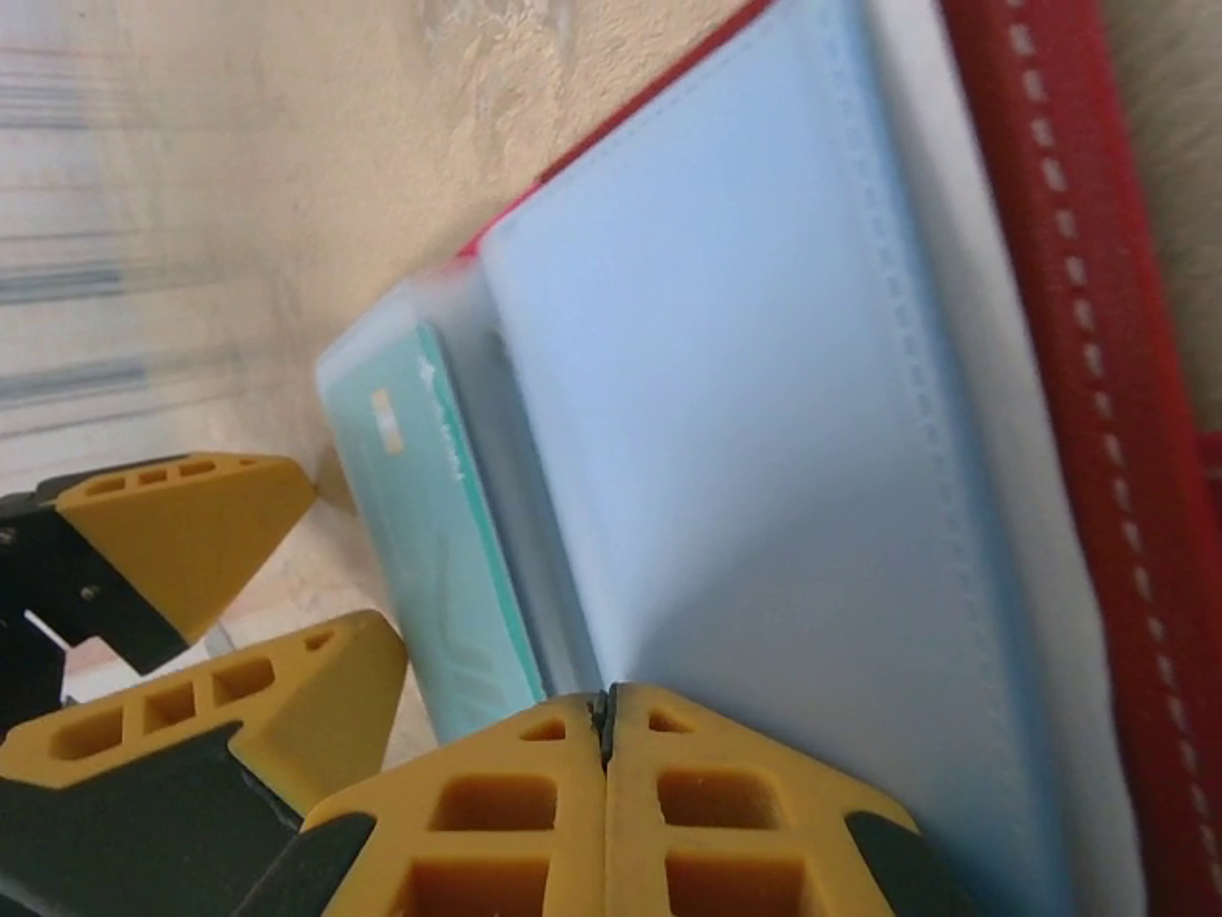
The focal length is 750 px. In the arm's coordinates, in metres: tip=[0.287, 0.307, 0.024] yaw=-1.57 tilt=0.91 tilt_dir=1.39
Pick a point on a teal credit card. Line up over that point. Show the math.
Teal credit card: at (392, 405)
Going straight down, the gripper lands at: (658, 701)
Gap right in the picture ~ -0.053 m
Gap up in the picture ~ 0.031 m
Picture right, in the arm's axes = (cos(yaw), sin(yaw)) = (cos(-1.57), sin(-1.57)) = (0.001, -1.000)
Picture up, in the arm's axes = (-sin(yaw), cos(yaw)) = (1.000, 0.001)
Move = gap right * picture right + gap up * picture up = -0.053 * (0.001, -1.000) + 0.031 * (1.000, 0.001) = (0.031, 0.053) m
Goal = tip + move = (0.287, 0.307) + (0.031, 0.053) = (0.318, 0.360) m
Length of the move = sqrt(0.031**2 + 0.053**2) = 0.061 m
Lined up to begin with (within 0.02 m)? 0.061 >= 0.02, so no
